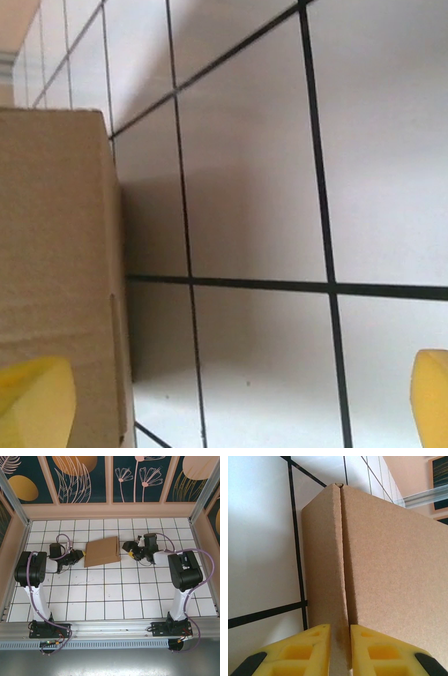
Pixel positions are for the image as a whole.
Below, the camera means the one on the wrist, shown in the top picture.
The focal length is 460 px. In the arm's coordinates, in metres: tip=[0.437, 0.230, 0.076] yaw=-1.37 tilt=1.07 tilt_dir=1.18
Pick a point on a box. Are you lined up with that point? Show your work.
Box: pixel (23, 239)
Going straight down, the gripper lands at: (423, 335)
Offset right in the picture ≈ -0.054 m
Offset up in the picture ≈ 0.029 m
Picture right, in the arm's axes = (cos(yaw), sin(yaw)) = (cos(-1.37), sin(-1.37)) = (0.199, -0.980)
Picture up, in the arm's axes = (-sin(yaw), cos(yaw)) = (0.980, 0.199)
Move = offset right × picture right + offset up × picture up = -0.054 × (0.199, -0.980) + 0.029 × (0.980, 0.199) = (0.018, 0.059) m
New position = tip + move = (0.437, 0.230) + (0.018, 0.059) = (0.455, 0.289) m
Distance to move = √(0.018² + 0.059²) = 0.062 m
Lined up (within 0.02 m)? 0.062 ≥ 0.02, so no
